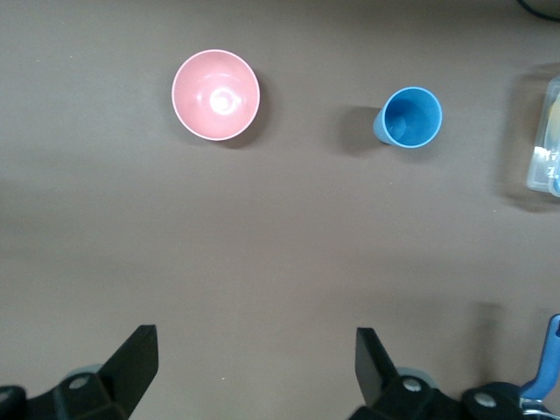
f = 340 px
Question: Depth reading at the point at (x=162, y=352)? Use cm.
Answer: Roughly 63.2 cm.

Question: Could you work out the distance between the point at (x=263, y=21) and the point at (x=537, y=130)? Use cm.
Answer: roughly 49.5 cm

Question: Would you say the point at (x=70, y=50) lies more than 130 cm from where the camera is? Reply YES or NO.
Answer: NO

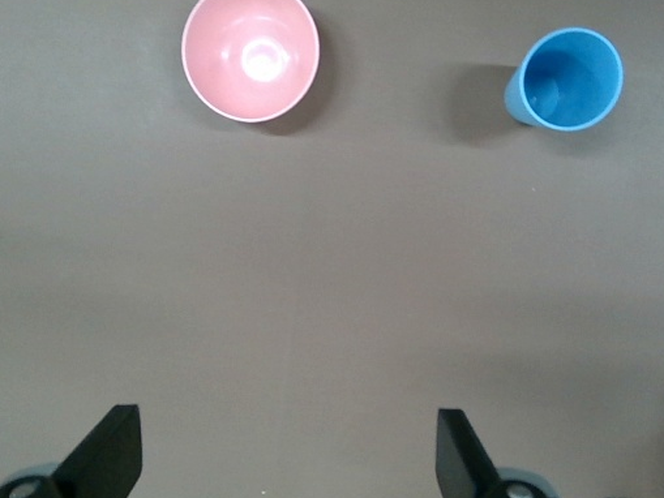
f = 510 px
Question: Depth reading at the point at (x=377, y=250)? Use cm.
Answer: Roughly 55.8 cm.

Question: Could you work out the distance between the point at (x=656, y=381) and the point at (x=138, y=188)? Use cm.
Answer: roughly 61.4 cm

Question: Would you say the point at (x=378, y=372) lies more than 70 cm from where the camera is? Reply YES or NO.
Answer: NO

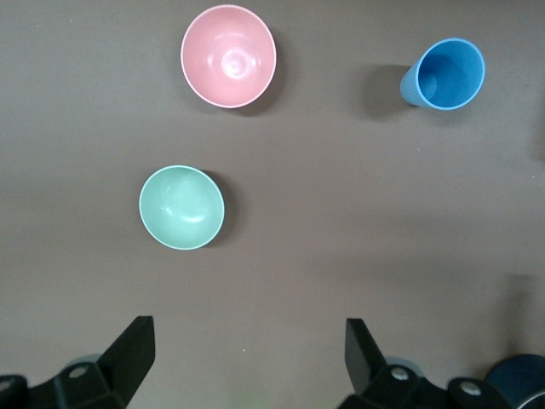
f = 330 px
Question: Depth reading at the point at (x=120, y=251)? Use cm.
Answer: Roughly 59.4 cm.

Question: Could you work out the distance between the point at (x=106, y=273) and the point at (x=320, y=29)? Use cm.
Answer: roughly 55.8 cm

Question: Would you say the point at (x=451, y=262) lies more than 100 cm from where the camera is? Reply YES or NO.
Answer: NO

